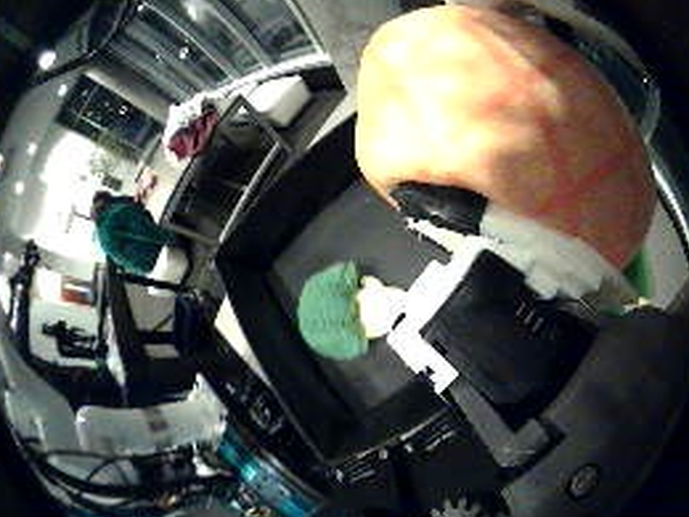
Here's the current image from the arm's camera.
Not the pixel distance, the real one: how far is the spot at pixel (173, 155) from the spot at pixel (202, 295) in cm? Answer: 104.1 centimetres.
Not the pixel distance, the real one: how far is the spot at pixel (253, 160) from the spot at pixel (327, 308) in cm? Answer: 201.6 centimetres.
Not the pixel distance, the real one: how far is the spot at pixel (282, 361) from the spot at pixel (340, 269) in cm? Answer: 16.6 centimetres.
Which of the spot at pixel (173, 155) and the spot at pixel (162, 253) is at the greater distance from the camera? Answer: The spot at pixel (162, 253).
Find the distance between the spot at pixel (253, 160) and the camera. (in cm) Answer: 174.9 centimetres.
